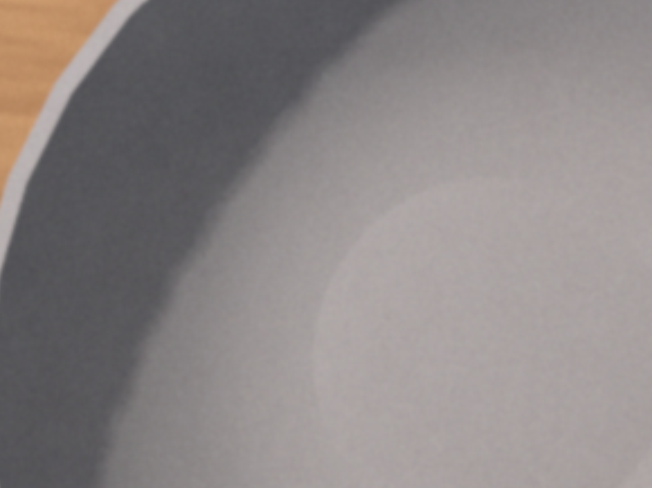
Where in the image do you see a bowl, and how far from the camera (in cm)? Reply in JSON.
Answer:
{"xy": [547, 320], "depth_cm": 23.0}

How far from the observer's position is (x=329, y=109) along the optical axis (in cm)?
22.1

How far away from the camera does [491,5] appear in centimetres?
21.5

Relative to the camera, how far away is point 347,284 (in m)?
0.229

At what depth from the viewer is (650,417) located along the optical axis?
9.05 inches

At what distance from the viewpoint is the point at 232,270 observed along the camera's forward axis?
223 millimetres

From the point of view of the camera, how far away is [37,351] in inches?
7.52

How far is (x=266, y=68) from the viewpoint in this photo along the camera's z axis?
0.210 metres

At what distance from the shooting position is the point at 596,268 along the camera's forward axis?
230 millimetres
